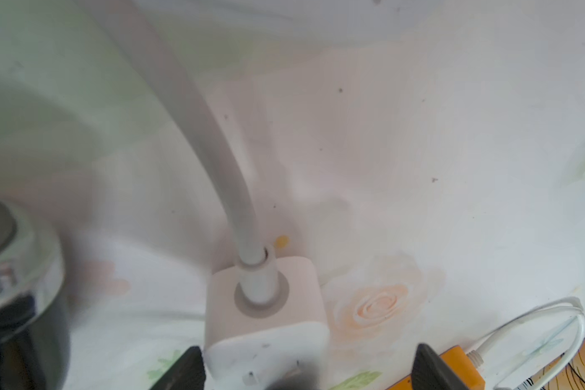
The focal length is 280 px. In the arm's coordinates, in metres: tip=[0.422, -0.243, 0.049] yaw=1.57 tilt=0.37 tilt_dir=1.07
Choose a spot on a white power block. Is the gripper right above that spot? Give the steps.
White power block: at (266, 321)
Going straight down, the gripper lands at: (311, 363)
Offset right in the image ≈ -0.012 m
Offset up in the image ≈ 0.021 m
Image right, in the arm's axes = (cos(yaw), sin(yaw)) = (cos(1.57), sin(1.57)) = (0.001, 1.000)
Image up, in the arm's axes = (-sin(yaw), cos(yaw)) = (-1.000, 0.001)
Move = offset right · image right + offset up · image up = -0.012 · (0.001, 1.000) + 0.021 · (-1.000, 0.001) = (-0.021, -0.012) m
New position = tip + move = (0.422, -0.243) + (-0.021, -0.012) = (0.401, -0.255) m
Length of the move = √((-0.021)² + (-0.012)²) = 0.024 m
Lined up (within 0.02 m)? 0.024 ≥ 0.02, so no
